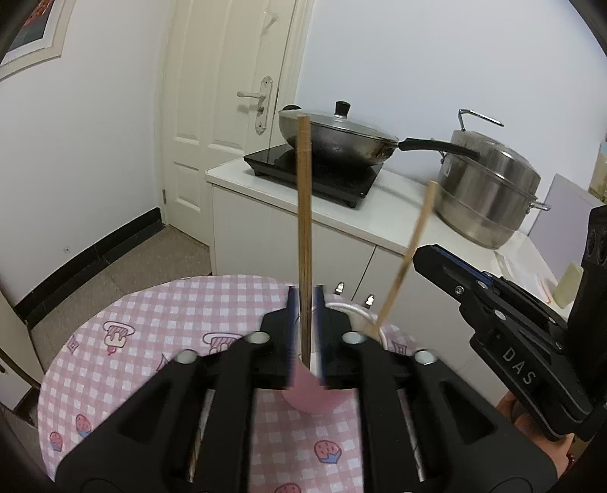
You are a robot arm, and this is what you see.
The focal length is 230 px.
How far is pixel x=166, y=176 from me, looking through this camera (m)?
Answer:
1.312
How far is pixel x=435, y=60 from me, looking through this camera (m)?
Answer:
0.527
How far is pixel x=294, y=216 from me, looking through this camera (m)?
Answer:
0.445
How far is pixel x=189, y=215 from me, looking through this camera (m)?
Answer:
1.375
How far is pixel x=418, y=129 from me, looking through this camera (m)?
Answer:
0.675
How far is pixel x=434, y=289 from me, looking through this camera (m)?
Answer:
0.385
